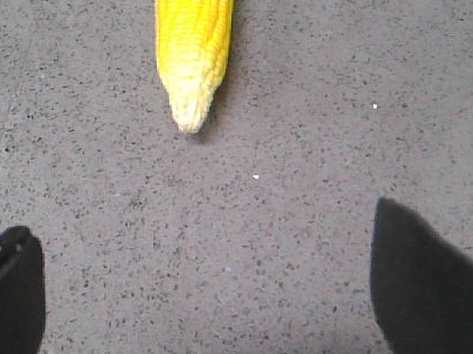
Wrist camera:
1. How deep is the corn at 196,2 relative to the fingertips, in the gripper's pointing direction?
23.3 cm
